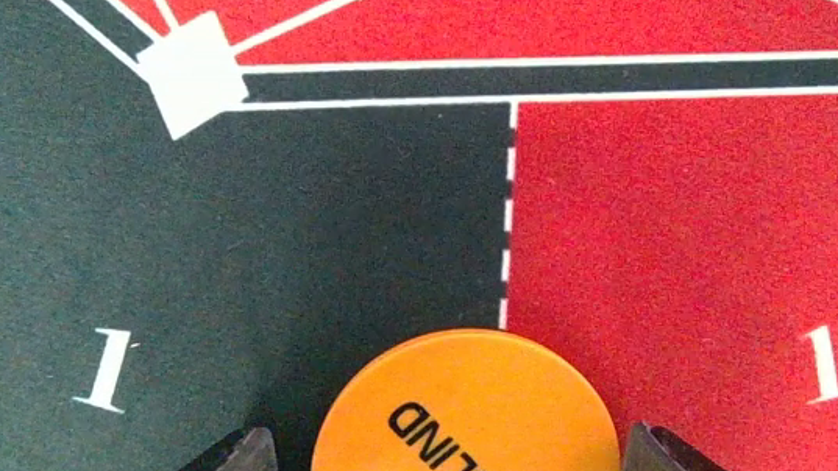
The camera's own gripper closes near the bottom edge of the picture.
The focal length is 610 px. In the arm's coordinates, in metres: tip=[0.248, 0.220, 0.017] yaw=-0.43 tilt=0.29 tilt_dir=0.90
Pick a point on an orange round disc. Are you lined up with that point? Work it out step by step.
Orange round disc: pixel (465, 467)
Going straight down, the gripper lands at: (450, 464)
Error right in the image ~ 0.002 m
Error up in the image ~ 0.001 m
Image right, in the arm's axes = (cos(yaw), sin(yaw)) = (cos(-0.43), sin(-0.43)) = (0.909, -0.417)
Image up, in the arm's axes = (-sin(yaw), cos(yaw)) = (0.417, 0.909)
Move = error right * image right + error up * image up = 0.002 * (0.909, -0.417) + 0.001 * (0.417, 0.909) = (0.002, 0.000) m
Goal = tip + move = (0.248, 0.220) + (0.002, 0.000) = (0.250, 0.220) m
Length of the move = sqrt(0.002**2 + 0.000**2) = 0.002 m
Lined up (within 0.02 m)? 0.002 < 0.02, so yes
